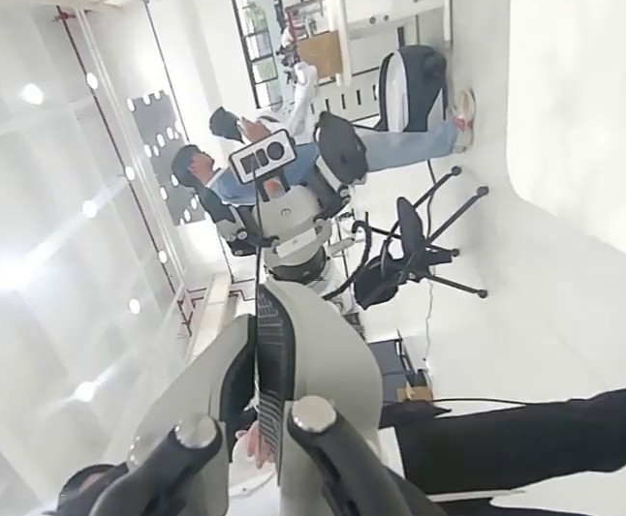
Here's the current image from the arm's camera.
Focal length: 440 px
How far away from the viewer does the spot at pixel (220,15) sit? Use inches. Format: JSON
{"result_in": 260.0}
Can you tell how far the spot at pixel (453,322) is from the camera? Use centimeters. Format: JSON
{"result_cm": 355.0}
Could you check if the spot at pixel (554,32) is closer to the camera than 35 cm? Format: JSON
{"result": false}
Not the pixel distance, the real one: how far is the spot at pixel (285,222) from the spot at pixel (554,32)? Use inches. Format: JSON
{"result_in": 13.4}
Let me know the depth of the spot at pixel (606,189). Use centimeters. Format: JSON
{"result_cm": 44.4}
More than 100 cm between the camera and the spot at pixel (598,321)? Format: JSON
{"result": true}
